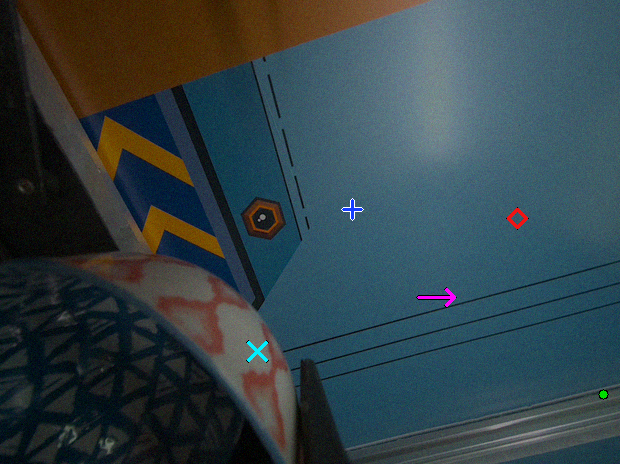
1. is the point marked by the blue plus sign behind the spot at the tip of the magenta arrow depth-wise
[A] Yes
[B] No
[B] No
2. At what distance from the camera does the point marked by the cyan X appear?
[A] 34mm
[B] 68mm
[B] 68mm
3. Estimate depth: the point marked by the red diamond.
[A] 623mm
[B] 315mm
[B] 315mm
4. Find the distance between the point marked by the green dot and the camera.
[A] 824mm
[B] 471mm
[B] 471mm
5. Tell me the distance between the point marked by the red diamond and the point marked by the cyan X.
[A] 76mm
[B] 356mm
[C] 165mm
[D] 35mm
[B] 356mm
